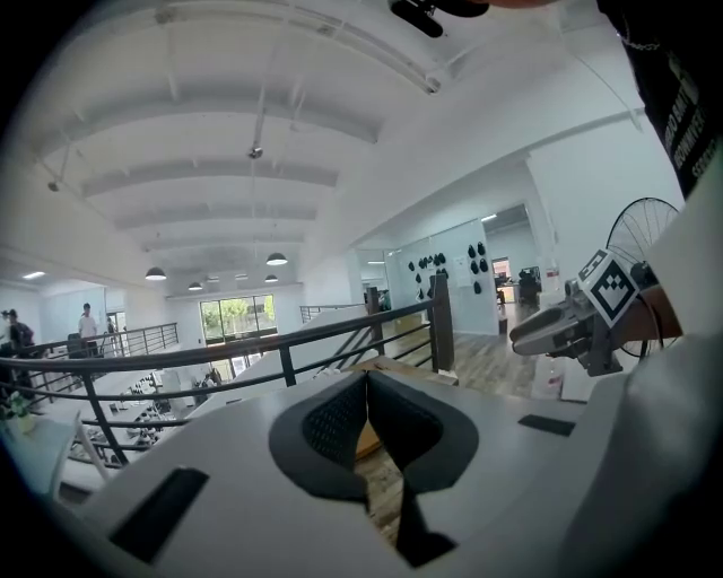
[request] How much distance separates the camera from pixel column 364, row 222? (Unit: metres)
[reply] 2.82m
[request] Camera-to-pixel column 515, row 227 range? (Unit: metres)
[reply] 4.66m
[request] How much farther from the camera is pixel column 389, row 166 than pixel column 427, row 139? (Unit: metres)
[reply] 0.59m
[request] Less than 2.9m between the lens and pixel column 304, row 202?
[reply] No
